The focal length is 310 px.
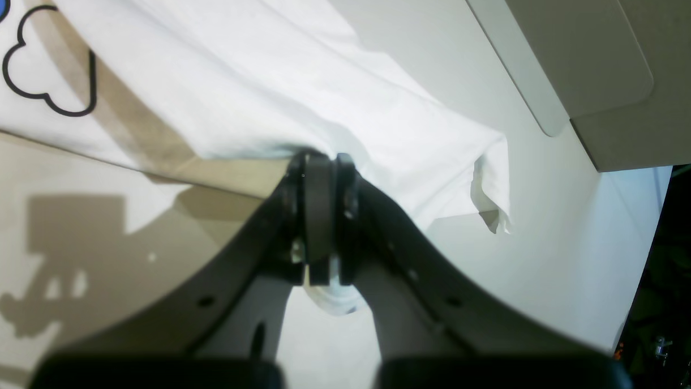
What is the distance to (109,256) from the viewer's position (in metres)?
0.196

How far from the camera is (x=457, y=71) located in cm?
33.6

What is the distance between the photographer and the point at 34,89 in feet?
0.595

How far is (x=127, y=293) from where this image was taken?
0.199 meters

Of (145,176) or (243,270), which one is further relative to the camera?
(145,176)

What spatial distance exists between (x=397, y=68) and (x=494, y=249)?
0.220 metres

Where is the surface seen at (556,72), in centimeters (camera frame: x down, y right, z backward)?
(-15.3, 26.4, -38.2)

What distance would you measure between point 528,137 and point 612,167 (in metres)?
0.151

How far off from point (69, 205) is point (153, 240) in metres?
0.050

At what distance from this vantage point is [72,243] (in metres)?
0.188

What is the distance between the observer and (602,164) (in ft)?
1.405

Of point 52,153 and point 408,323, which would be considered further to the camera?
point 52,153

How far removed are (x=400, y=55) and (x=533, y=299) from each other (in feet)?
1.043

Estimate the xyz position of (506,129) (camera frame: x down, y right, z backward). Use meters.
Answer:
(-0.077, 0.191, -0.364)

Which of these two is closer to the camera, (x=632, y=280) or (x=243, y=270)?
(x=243, y=270)

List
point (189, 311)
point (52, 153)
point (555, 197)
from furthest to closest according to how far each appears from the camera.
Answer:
point (555, 197)
point (52, 153)
point (189, 311)

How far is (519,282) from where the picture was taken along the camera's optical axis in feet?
1.172

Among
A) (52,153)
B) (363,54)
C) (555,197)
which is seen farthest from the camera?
(555,197)

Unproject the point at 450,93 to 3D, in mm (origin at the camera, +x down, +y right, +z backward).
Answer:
(-108, 112, -329)

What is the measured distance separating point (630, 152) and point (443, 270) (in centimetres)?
48.0

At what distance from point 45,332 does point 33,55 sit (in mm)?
164

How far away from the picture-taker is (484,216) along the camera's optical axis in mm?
336

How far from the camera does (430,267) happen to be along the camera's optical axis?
6.7 cm
